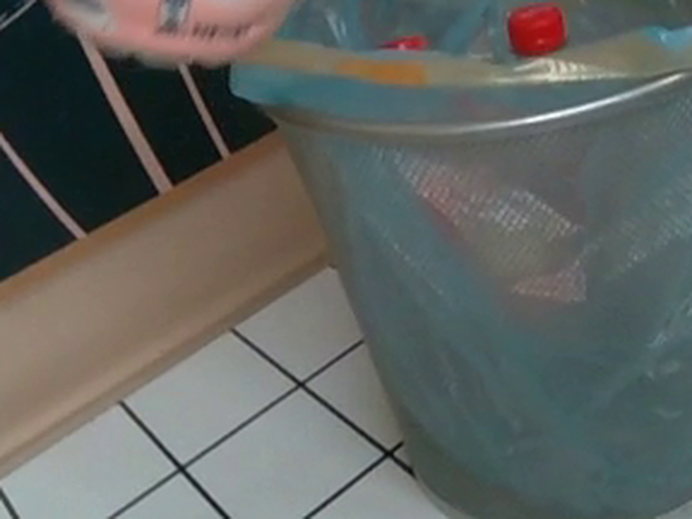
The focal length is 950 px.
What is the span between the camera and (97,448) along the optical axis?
68.2 centimetres

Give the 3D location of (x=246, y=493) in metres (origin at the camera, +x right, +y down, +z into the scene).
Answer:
(-0.062, 0.147, 0.613)

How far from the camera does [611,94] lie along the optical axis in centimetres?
33.3

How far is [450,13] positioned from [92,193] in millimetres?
296

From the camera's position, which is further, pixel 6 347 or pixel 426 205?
pixel 6 347

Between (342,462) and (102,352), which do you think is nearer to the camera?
(342,462)

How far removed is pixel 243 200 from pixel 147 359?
14.5cm

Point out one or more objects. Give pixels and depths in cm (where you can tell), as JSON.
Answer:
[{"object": "grey mesh bin", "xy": [563, 272]}, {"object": "red-capped bottle", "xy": [534, 27], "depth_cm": 49.6}]

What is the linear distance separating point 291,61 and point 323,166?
56 mm

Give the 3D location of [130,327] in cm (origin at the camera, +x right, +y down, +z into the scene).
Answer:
(-16.6, 5.2, 75.0)

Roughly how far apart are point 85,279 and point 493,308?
0.391 m

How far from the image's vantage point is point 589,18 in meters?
0.542

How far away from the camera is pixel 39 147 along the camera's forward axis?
657mm

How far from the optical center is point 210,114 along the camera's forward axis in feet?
2.377

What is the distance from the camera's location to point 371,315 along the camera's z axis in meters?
0.468

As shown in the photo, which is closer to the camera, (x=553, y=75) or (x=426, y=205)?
(x=553, y=75)

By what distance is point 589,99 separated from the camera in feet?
1.094

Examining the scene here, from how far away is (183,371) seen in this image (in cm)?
72.7
